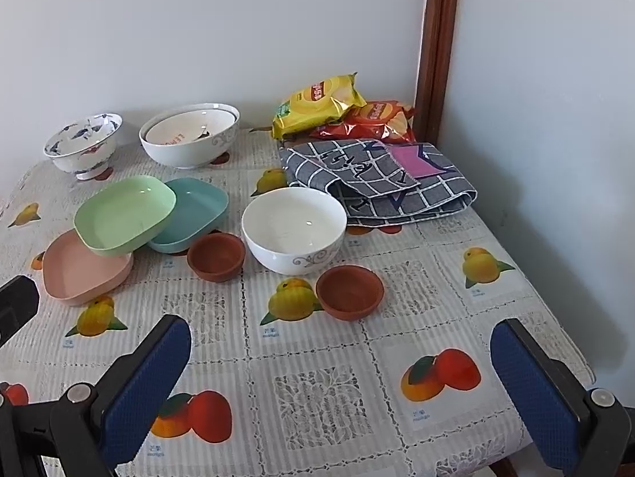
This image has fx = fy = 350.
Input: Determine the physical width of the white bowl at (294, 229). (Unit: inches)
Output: 4.7 in.
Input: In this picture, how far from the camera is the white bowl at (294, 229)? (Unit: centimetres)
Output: 45.1 cm.
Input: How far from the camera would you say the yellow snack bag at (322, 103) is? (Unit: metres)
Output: 0.626 m.
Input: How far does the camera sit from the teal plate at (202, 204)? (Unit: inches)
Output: 20.2 in.
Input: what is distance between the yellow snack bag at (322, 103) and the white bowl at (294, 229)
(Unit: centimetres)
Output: 28.8 cm.
